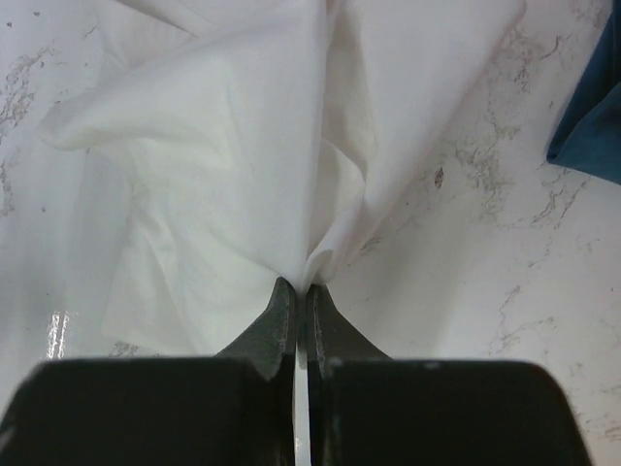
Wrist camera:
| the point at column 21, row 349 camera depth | 12.8 inches |
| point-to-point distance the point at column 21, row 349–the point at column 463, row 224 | 14.7 inches |
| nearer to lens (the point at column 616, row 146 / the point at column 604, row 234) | the point at column 616, row 146 |
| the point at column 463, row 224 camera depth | 9.7 inches |
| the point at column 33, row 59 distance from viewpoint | 10.3 inches |
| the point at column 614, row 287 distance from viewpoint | 9.5 inches |
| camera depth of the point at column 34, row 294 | 12.2 inches |
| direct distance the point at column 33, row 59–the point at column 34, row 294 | 7.1 inches |
